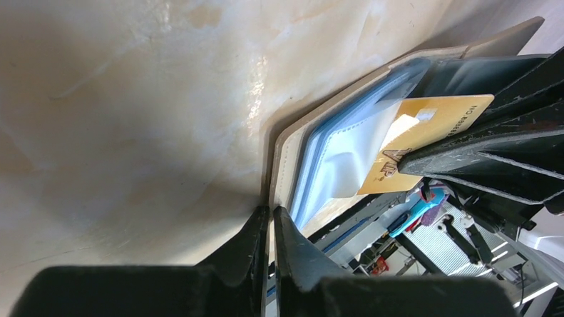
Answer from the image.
Camera view: the gold credit card near x=432, y=118 left or right of the gripper?
Confirmed: right.
If I wanted my jaws lined up with the beige card holder near x=505, y=43, how far would I slide sideways?
Looks like 4.7 in to the right.
